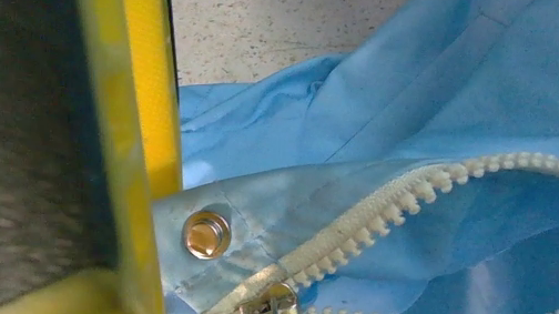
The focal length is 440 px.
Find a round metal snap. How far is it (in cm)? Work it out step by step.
Pixel: (207, 232)
Edge pixels: (206, 211), (206, 259)
Apparent size = 259 - 211 = 48 px
True size ≈ 1.2 cm
Depth = focal length * true size / apparent size = 440 * 1.2 / 48 = 11.0 cm
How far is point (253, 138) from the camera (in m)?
0.270
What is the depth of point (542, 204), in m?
0.177
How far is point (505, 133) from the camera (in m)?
0.217
